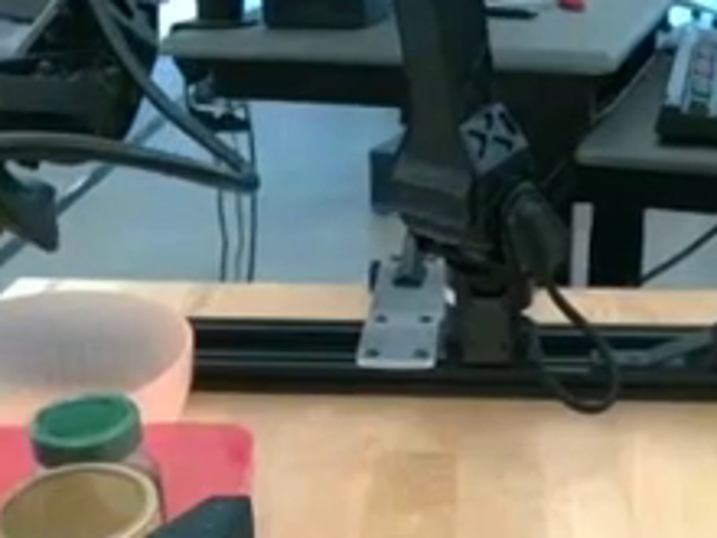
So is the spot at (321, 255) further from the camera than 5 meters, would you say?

no

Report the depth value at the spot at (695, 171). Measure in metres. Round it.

0.90 meters

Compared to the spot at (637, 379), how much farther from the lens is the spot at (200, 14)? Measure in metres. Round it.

0.47 meters

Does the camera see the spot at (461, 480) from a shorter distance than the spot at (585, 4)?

yes

